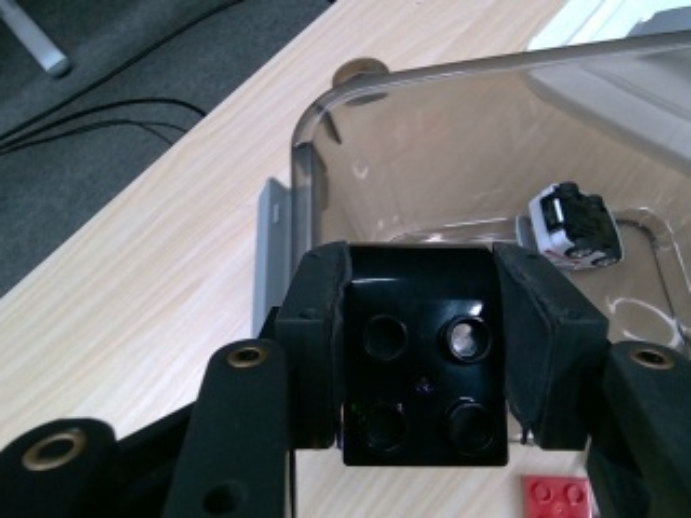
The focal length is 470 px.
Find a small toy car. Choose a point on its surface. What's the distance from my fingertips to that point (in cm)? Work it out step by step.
Where the fingertips would meet: pixel (419, 290), depth ≈ 11.4 cm
Small toy car: pixel (575, 232), depth ≈ 25.8 cm
Ahead = object depth - fingertip depth = 25.8 - 11.4 = 14.4 cm
Right of the fingertips ≈ 9.8 cm
Down from the fingertips ≈ -2.2 cm
Distance = √(ahead² + right² + down²) = √(14.4² + 9.8² + (-2.2)²) = 17.6 cm
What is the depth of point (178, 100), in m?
1.306
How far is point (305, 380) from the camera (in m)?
0.077
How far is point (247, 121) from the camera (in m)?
0.393
